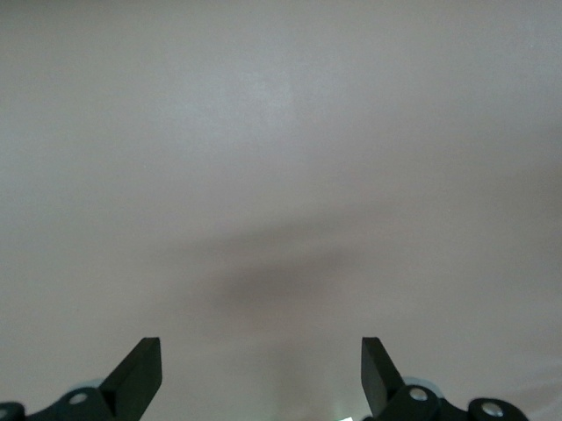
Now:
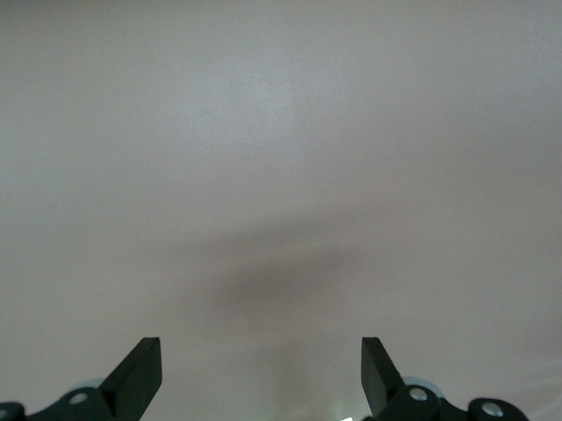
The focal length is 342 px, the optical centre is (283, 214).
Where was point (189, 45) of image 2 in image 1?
[189, 44]
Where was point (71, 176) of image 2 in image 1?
[71, 176]
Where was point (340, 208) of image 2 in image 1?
[340, 207]
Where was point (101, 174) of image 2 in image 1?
[101, 174]
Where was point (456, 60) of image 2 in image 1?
[456, 60]
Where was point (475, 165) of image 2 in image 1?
[475, 164]
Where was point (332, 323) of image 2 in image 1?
[332, 322]
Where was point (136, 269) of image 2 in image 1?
[136, 269]
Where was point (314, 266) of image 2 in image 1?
[315, 265]
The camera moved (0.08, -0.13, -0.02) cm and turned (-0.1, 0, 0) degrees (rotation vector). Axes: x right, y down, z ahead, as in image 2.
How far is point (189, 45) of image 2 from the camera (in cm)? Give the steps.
Same point in image 1: (189, 44)
Lens distortion: small
Without the rotation = (189, 44) rotated by (0.1, 0, 0) degrees = (189, 43)
Parallax in y = 43 - 45 = -2 px, too small to triangulate
Depth by eye ≈ 54.2 cm
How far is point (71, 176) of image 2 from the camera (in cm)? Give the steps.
Same point in image 1: (71, 176)
Lens distortion: small
Without the rotation = (71, 176) rotated by (0.1, 0, 0) degrees = (71, 175)
Parallax in y = 175 - 176 = -1 px, too small to triangulate
Depth by eye ≈ 57.0 cm
